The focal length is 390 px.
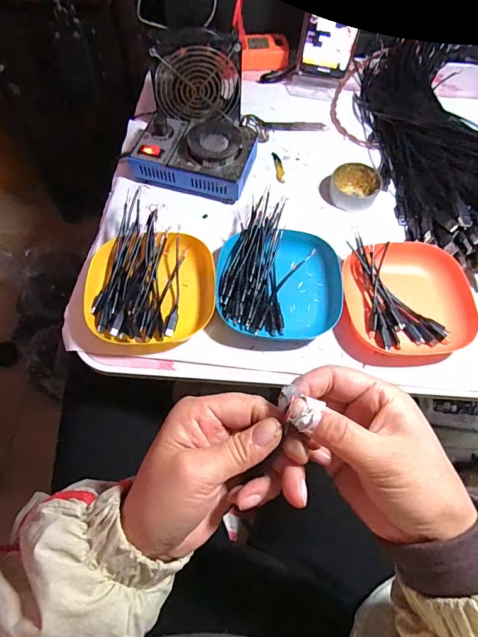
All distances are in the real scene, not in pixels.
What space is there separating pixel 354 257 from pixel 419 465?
0.28 m

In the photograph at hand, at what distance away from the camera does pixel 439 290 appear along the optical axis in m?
0.43

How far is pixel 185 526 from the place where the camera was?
0.22m

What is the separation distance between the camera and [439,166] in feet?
1.58

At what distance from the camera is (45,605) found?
7.90 inches

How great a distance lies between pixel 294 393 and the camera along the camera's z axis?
229 mm

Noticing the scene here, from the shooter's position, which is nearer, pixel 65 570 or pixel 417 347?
pixel 65 570

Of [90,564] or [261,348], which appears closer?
[90,564]

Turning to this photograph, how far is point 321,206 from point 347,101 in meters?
0.22

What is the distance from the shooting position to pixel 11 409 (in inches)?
34.71

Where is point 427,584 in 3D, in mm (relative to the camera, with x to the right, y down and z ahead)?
(107, 152, 222)

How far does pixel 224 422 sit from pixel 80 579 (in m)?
0.12

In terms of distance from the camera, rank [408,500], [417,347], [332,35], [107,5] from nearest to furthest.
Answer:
1. [408,500]
2. [417,347]
3. [332,35]
4. [107,5]

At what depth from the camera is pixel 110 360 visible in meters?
0.42

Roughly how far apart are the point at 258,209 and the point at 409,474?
334 mm

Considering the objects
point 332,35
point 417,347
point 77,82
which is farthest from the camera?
point 77,82

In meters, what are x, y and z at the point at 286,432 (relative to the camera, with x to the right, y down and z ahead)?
(0.028, 0.066, 0.225)

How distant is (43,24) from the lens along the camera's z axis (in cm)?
65.1

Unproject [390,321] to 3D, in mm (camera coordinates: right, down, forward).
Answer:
(167, 4, 429)

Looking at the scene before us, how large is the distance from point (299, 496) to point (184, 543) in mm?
78

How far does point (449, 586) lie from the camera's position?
21.4 centimetres

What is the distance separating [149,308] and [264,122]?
35.5cm

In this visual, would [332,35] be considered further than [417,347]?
Yes
